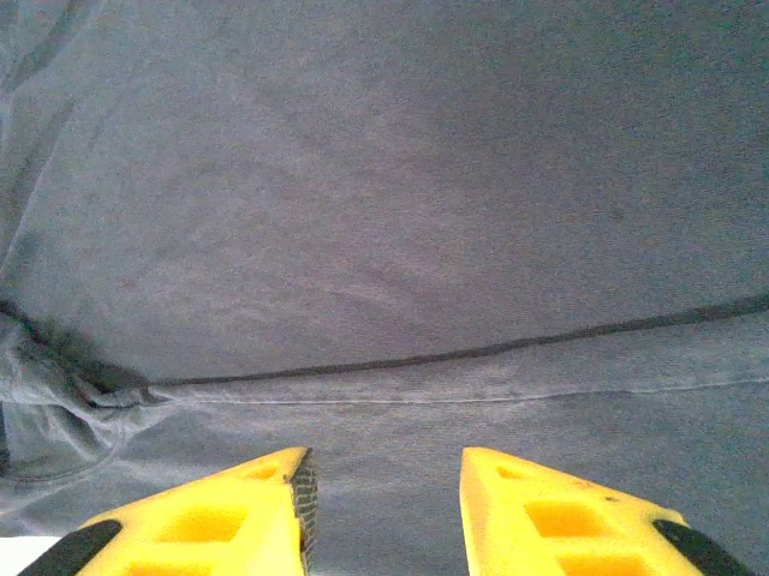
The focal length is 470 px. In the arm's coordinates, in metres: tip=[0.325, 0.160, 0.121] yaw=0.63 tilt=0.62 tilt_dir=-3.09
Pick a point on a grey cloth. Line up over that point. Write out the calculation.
Grey cloth: pixel (388, 237)
Going straight down, the gripper lands at: (527, 350)
Gap right in the image ≈ -0.061 m
Gap up in the image ≈ 0.045 m
Image right, in the arm's axes = (cos(yaw), sin(yaw)) = (cos(0.63), sin(0.63)) = (0.808, 0.589)
Image up, in the arm's axes = (-sin(yaw), cos(yaw)) = (-0.589, 0.808)
Move = gap right * image right + gap up * image up = -0.061 * (0.808, 0.589) + 0.045 * (-0.589, 0.808) = (-0.076, 0.000) m
New position = tip + move = (0.325, 0.160) + (-0.076, 0.000) = (0.249, 0.160) m
Distance to move = sqrt((-0.076)^2 + 0.000^2) = 0.076 m
Lined up to begin with (within 0.02 m)? 0.076 >= 0.02, so no
